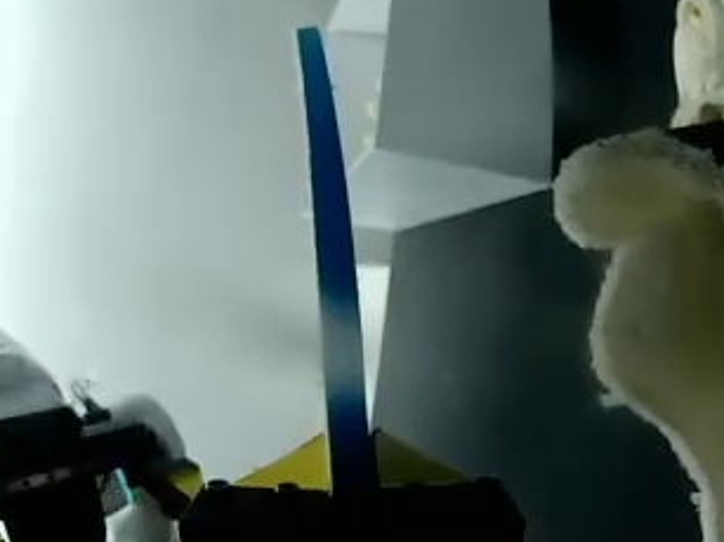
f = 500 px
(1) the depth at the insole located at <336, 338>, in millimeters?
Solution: 99 millimeters
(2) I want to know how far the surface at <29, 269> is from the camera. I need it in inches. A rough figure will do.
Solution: 52 inches
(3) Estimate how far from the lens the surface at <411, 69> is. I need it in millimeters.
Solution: 323 millimeters
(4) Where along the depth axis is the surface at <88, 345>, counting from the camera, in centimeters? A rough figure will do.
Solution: 137 centimeters
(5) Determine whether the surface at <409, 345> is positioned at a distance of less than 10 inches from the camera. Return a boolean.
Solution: false
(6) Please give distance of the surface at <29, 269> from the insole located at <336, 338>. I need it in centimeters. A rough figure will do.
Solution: 161 centimeters
